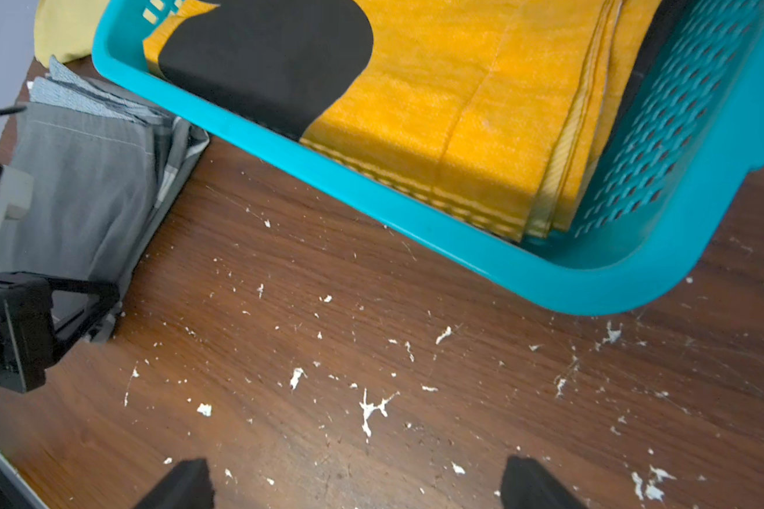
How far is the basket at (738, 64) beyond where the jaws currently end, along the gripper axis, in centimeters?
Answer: Moving straight along its axis, the tool tip reaches the level of the basket at (738, 64) after 7.8 cm.
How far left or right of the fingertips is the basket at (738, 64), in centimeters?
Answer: The left-right offset of the basket at (738, 64) with respect to the end effector is 13.2 cm right.
